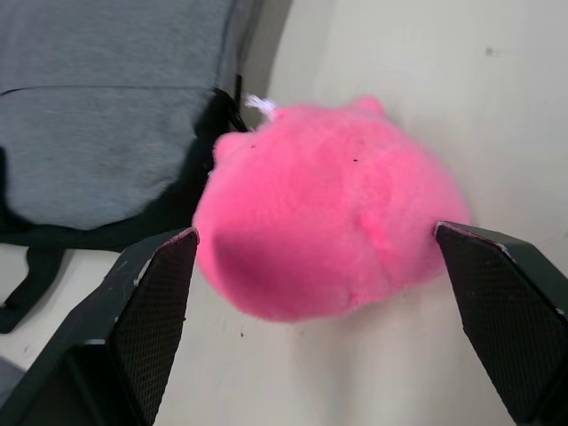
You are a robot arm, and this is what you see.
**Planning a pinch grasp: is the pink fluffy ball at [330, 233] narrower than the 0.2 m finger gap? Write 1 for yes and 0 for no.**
1

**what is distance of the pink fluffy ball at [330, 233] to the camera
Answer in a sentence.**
The camera is separated from the pink fluffy ball at [330, 233] by 10.4 cm.

